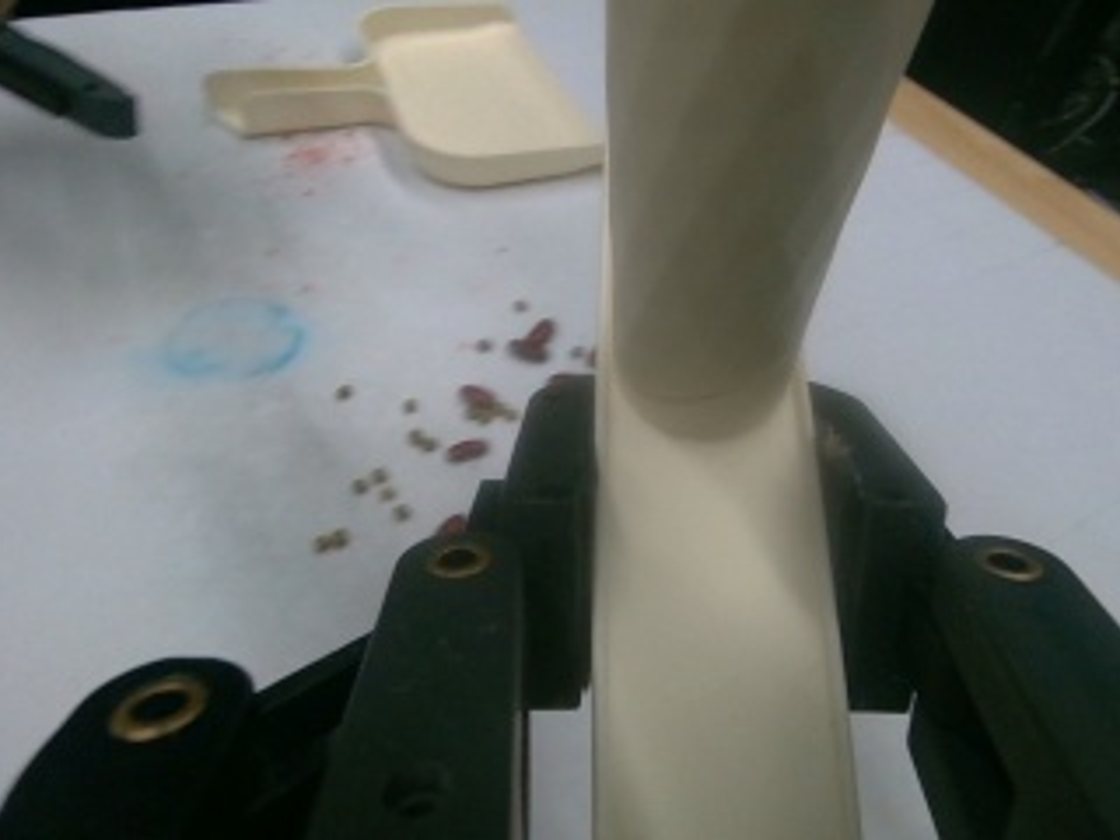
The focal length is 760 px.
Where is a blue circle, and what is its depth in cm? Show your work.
Position in the image: (236, 341)
Edges: (169, 339), (302, 339)
Size in pixels = 302 - 169 = 133 px
Actual size: about 4.8 cm
Depth = focal length * actual size / size in pixels = 760 * 4.8 / 133 = 27.4 cm
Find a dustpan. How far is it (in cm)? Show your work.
Position in the image: (453, 82)
Edges: (212, 104), (561, 92)
Size in pixels = sqrt((561 - 212)^2 + (104 - 92)^2) = 349 px
Actual size: about 18.1 cm
Depth = focal length * actual size / size in pixels = 760 * 18.1 / 349 = 39.4 cm
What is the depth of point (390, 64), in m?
0.431
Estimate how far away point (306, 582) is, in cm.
22.6
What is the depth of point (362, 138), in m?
0.382
